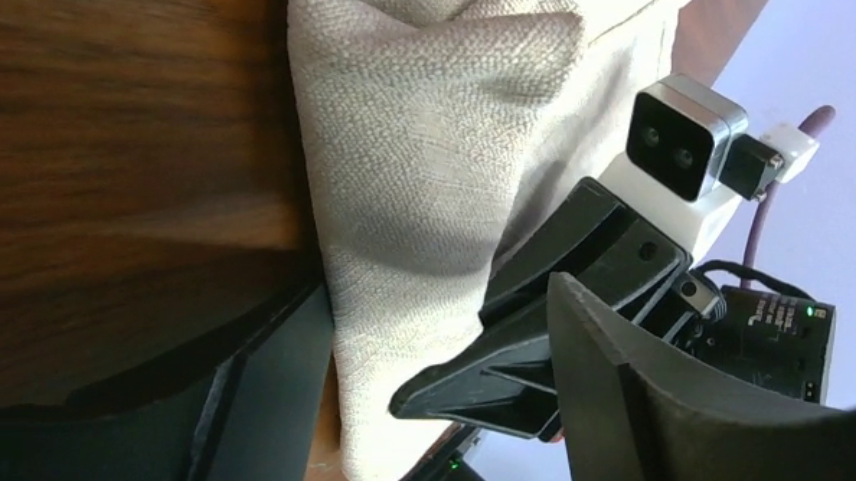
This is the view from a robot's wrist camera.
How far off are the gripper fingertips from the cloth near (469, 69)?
7.1 cm.
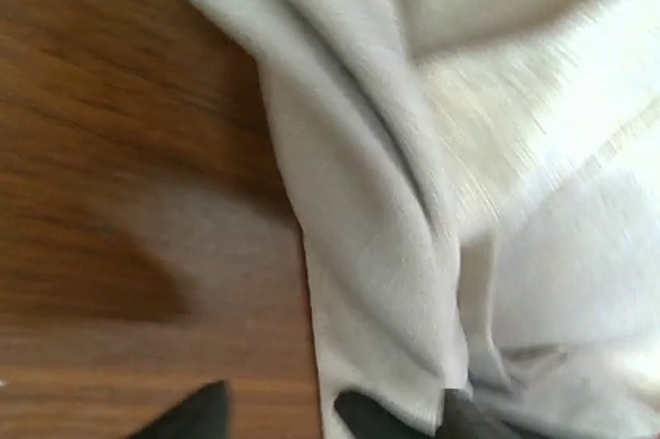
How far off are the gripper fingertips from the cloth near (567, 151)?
9.0 cm.
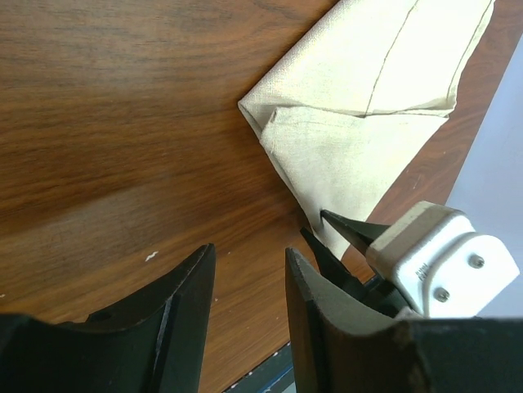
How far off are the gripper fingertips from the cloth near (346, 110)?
17.1 cm.
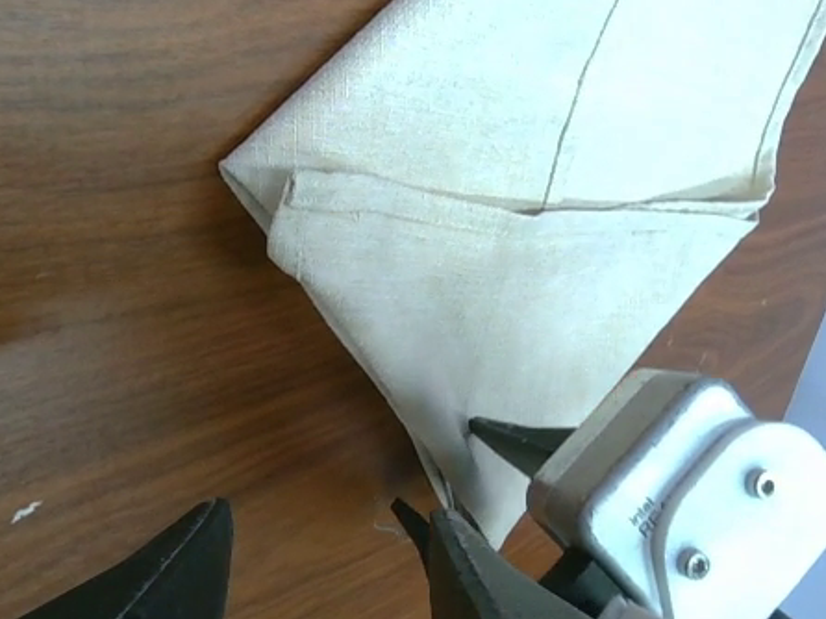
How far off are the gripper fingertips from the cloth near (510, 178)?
17.2 cm.
